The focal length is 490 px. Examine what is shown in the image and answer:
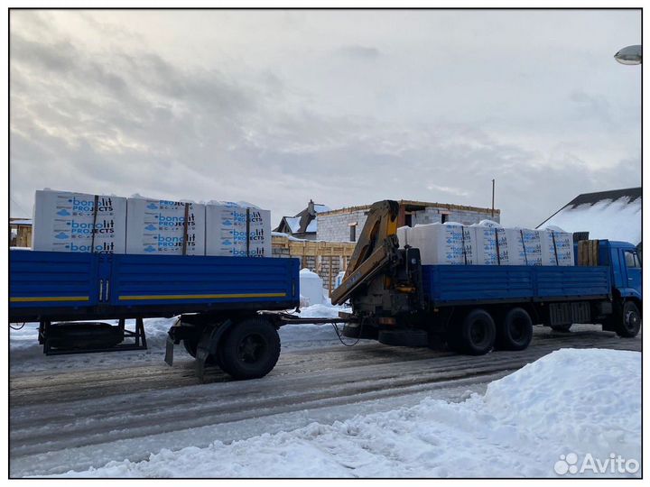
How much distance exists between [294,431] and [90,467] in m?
2.10

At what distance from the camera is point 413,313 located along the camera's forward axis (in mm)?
11086

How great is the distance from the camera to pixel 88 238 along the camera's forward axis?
727 cm

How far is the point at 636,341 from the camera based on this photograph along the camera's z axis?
14086 millimetres

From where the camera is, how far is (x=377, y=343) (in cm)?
1345

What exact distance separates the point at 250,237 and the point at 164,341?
4.57m

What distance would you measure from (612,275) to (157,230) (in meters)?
13.0

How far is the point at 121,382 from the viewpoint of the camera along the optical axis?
8.20 meters

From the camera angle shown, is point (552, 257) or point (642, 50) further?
point (552, 257)

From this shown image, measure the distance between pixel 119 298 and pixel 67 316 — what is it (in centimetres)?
75

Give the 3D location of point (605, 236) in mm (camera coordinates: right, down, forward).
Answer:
(18876, -456, 33094)

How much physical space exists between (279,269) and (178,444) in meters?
3.95

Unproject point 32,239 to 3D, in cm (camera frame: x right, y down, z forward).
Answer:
(-413, -6, 695)

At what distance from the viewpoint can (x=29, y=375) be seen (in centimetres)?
861

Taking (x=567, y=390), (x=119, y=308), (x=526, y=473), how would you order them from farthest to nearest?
(x=119, y=308) > (x=567, y=390) > (x=526, y=473)

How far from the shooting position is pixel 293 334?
13336 mm

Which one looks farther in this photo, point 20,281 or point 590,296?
point 590,296

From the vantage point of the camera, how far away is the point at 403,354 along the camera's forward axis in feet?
37.3

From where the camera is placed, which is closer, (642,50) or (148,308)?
(642,50)

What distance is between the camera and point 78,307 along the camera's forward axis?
7.11 metres

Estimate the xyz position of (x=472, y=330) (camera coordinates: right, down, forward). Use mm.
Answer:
(3419, 2018, 11383)

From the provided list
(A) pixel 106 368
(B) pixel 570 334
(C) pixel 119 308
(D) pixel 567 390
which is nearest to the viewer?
(D) pixel 567 390

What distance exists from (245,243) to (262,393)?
8.43 ft
